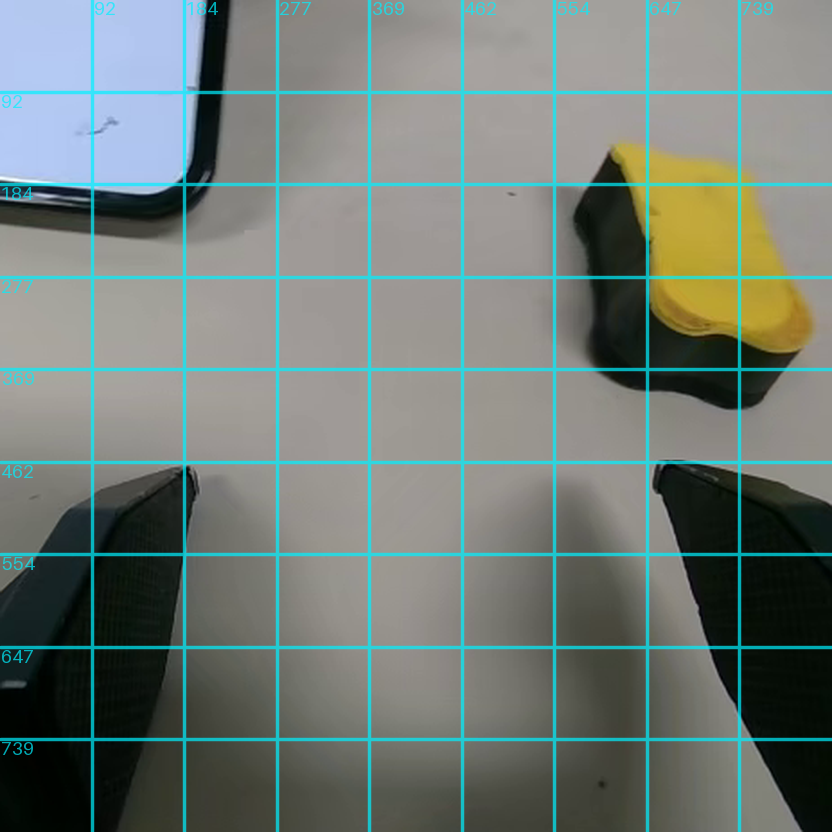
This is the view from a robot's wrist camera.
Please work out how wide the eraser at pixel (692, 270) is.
About 44 mm.
